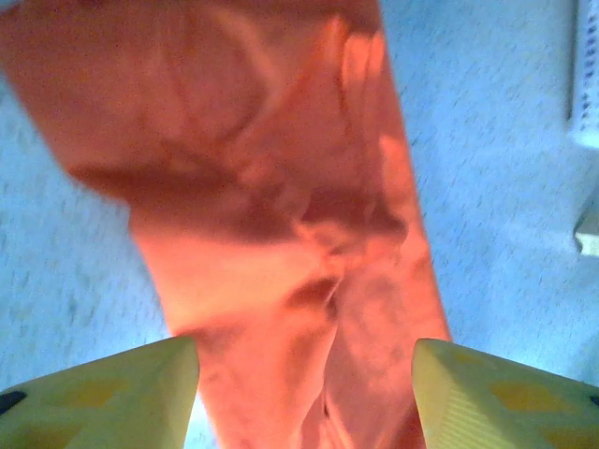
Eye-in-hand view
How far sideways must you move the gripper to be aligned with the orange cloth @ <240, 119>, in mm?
It's 36 mm left.
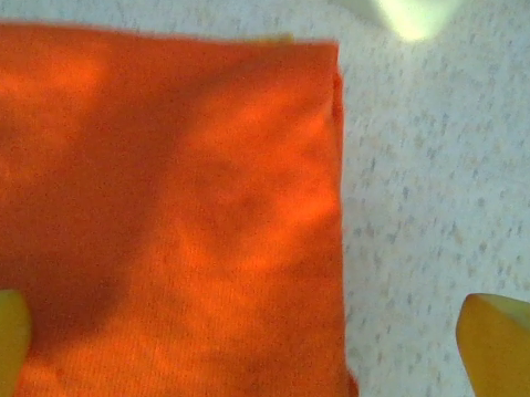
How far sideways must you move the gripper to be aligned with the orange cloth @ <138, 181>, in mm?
It's 31 mm left.
